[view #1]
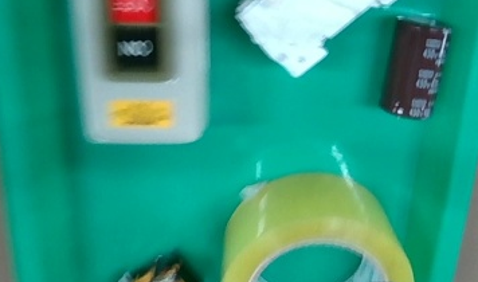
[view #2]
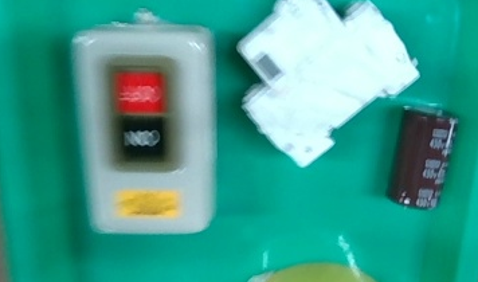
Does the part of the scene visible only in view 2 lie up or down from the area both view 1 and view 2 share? up
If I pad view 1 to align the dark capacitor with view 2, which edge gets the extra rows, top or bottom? top
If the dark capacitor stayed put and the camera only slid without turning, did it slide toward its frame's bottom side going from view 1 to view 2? no
